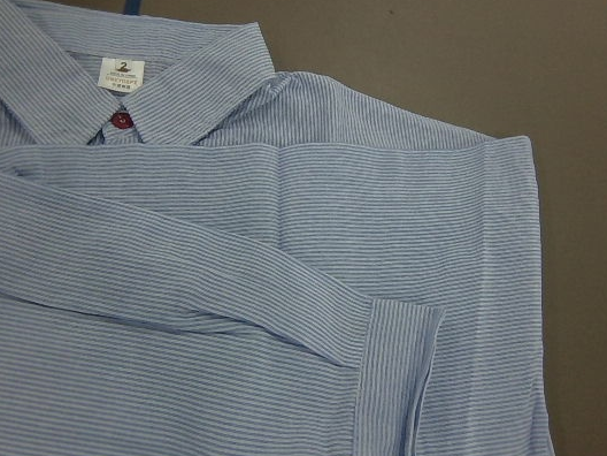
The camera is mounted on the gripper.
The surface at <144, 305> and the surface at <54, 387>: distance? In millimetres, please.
Somewhere around 56 millimetres.
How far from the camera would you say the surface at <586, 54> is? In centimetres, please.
It's 42.5 centimetres away.
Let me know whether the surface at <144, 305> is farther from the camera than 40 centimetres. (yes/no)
No.
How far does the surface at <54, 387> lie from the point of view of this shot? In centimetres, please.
Close to 26.9 centimetres.
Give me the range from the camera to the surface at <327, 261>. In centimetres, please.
Looks like 31.9 centimetres.
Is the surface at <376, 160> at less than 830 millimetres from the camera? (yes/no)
Yes.
